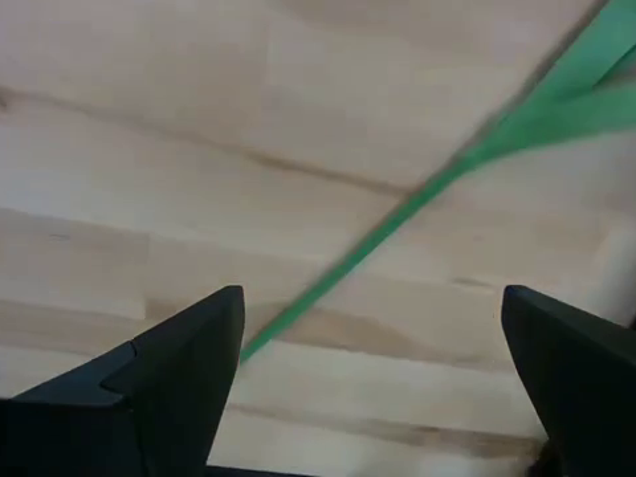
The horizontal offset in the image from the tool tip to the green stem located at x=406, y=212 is 1.4 cm right.
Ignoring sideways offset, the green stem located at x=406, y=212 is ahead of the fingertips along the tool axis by 6.8 cm.
